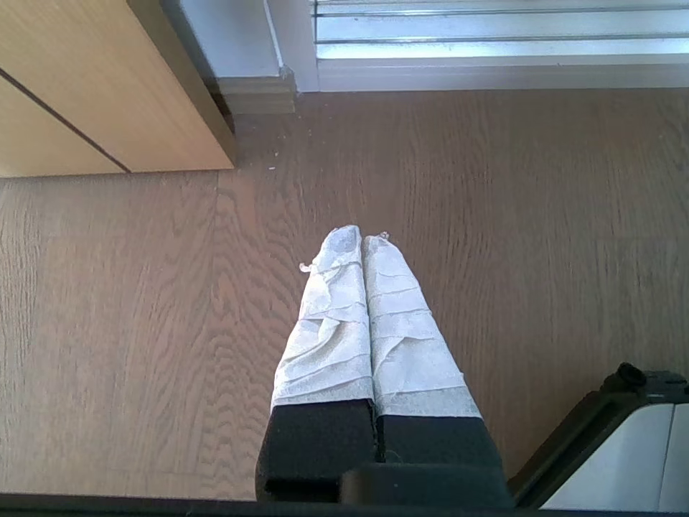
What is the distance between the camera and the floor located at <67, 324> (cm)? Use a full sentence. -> The estimated depth of the floor located at <67, 324> from the camera is 63.9 cm.
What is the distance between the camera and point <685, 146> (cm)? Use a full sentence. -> The camera sees point <685, 146> at a depth of 69.7 cm.
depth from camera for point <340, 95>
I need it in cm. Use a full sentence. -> The camera sees point <340, 95> at a depth of 71.1 cm.
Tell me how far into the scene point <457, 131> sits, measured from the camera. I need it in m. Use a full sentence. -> Point <457, 131> is at a depth of 0.701 m.
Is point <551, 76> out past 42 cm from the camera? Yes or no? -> yes
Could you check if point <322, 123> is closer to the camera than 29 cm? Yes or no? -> no
